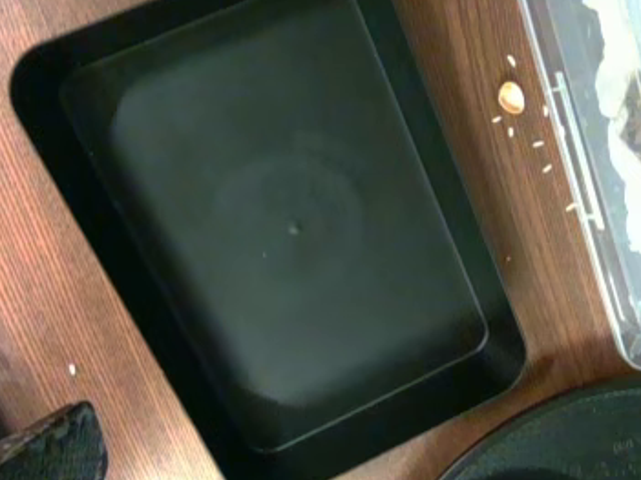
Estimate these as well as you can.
Q: Are the camera and the spot at pixel 499,165 separated by more than 0.2 m? (yes/no)
A: yes
Q: distance from camera to the spot at pixel 565,6?
A: Depth: 0.329 m.
Q: The spot at pixel 265,72 from the spot at pixel 565,6, distance?
A: I'd say 0.179 m.
Q: I'd like the distance from the camera to the spot at pixel 587,181.
A: Around 0.359 m.
Q: Estimate, in the real 3D scene, the distance from the spot at pixel 170,163 to the spot at pixel 419,115.
A: They're about 0.142 m apart.
Q: How far does the camera sit from the spot at pixel 331,46?
A: Depth: 0.333 m.
Q: Estimate, in the real 3D scene, the distance from the spot at pixel 331,46 to the spot at pixel 587,181.
A: About 0.180 m.
Q: depth of the spot at pixel 419,115
A: 0.337 m from the camera.
